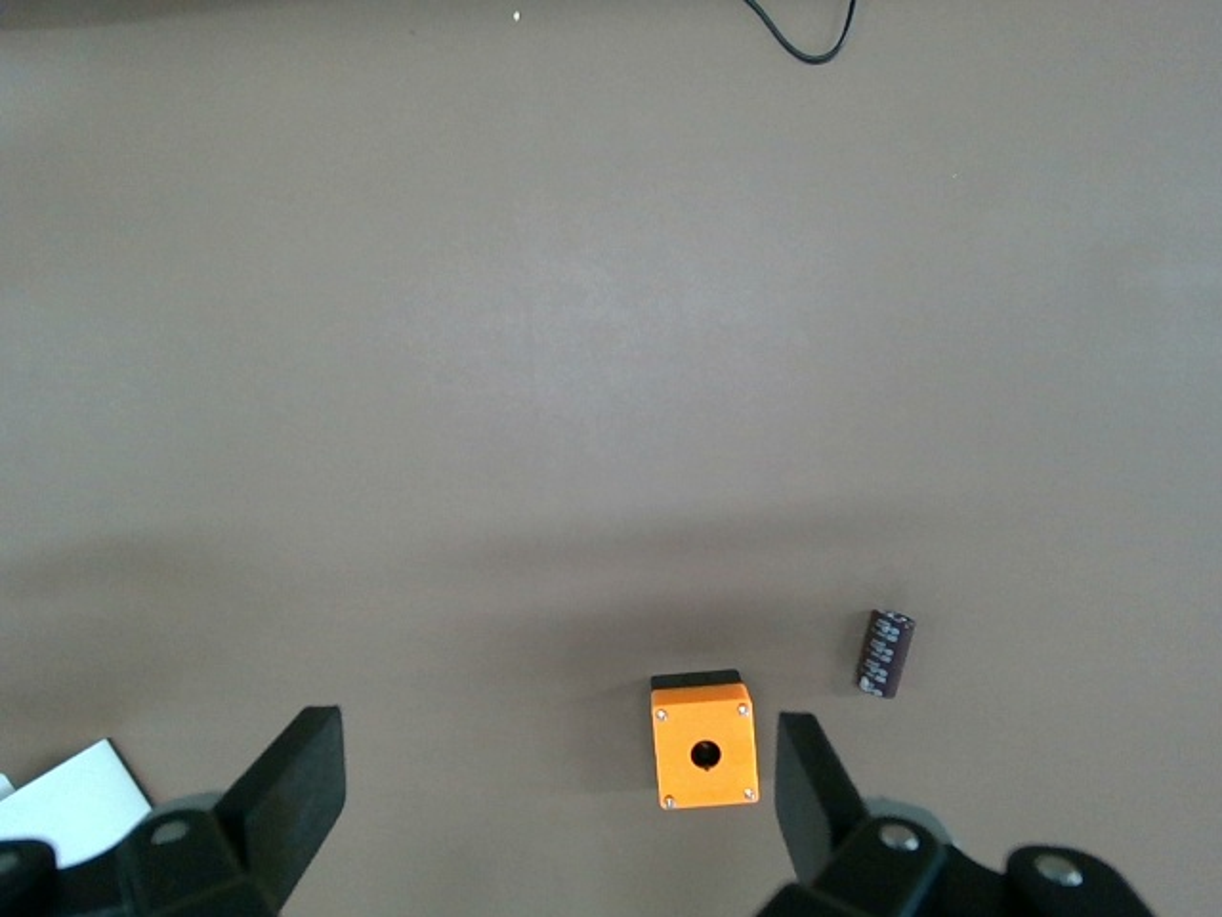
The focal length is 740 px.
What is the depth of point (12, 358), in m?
0.58
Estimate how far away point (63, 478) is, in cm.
59.1
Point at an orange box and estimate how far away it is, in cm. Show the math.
Position in the image: (701, 707)
Opposite edges: (699, 672), (709, 805)
Size in pixels = √((709 - 699)² + (805 - 672)²) = 133 px
Actual size ≈ 9.6 cm
Depth = focal length · actual size / size in pixels = 740 · 9.6 / 133 = 53.4 cm
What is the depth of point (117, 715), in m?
0.61
